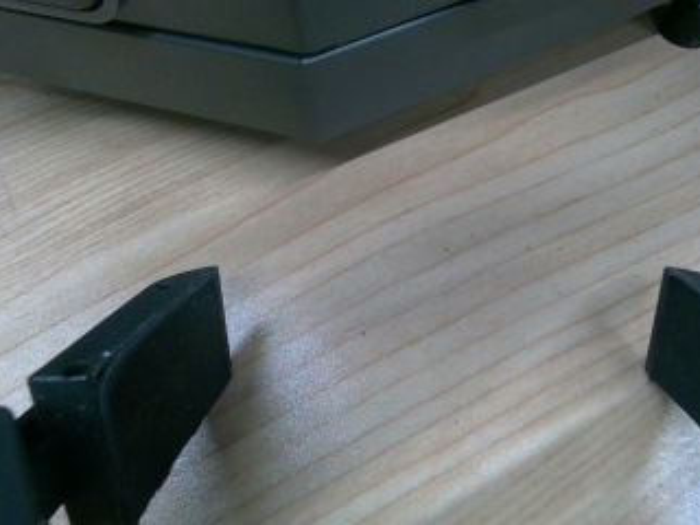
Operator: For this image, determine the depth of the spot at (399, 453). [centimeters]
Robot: roughly 11.2 cm
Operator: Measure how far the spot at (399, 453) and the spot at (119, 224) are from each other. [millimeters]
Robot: roughly 110 mm
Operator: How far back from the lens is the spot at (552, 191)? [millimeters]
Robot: roughly 161 mm
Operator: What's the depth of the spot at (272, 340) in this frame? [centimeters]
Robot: roughly 12.6 cm
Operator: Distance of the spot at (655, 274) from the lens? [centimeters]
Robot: roughly 14.3 cm
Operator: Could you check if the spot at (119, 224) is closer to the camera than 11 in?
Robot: yep
